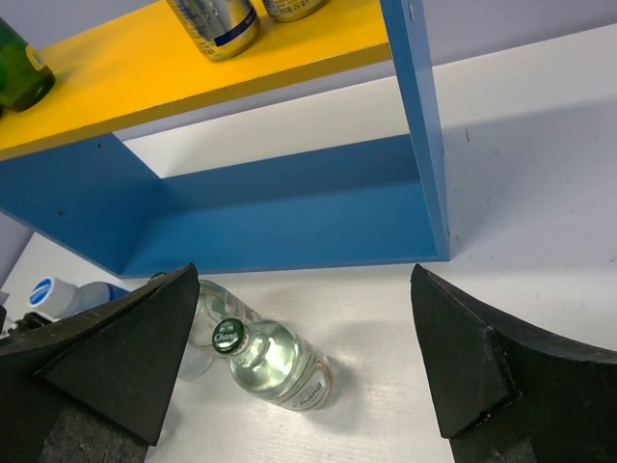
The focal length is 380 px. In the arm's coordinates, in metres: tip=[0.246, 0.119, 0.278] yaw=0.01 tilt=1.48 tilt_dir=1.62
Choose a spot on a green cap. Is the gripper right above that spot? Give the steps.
Green cap: at (228, 335)
Spot straight below the gripper: (420, 399)
Gap right in the picture ≈ -0.109 m
Gap up in the picture ≈ 0.022 m
Picture right, in the arm's axes = (cos(yaw), sin(yaw)) = (cos(0.01), sin(0.01)) = (1.000, 0.010)
Picture up, in the arm's axes = (-sin(yaw), cos(yaw)) = (-0.010, 1.000)
Move = gap right * picture right + gap up * picture up = -0.109 * (1.000, 0.010) + 0.022 * (-0.010, 1.000) = (-0.109, 0.021) m
Goal = tip + move = (0.246, 0.119) + (-0.109, 0.021) = (0.137, 0.140) m
Length of the move = sqrt((-0.109)^2 + 0.021^2) = 0.111 m
Lined up (within 0.02 m)? 0.111 >= 0.02, so no
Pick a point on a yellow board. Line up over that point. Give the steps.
Yellow board: at (131, 71)
Spot straight below the gripper: (420, 399)
Gap right in the picture ≈ -0.176 m
Gap up in the picture ≈ 0.235 m
Picture right, in the arm's axes = (cos(yaw), sin(yaw)) = (cos(0.01), sin(0.01)) = (1.000, 0.010)
Picture up, in the arm's axes = (-sin(yaw), cos(yaw)) = (-0.010, 1.000)
Move = gap right * picture right + gap up * picture up = -0.176 * (1.000, 0.010) + 0.235 * (-0.010, 1.000) = (-0.178, 0.233) m
Goal = tip + move = (0.246, 0.119) + (-0.178, 0.233) = (0.068, 0.352) m
Length of the move = sqrt((-0.178)^2 + 0.233^2) = 0.293 m
Lined up before moving (within 0.02 m)? 0.293 >= 0.02, so no
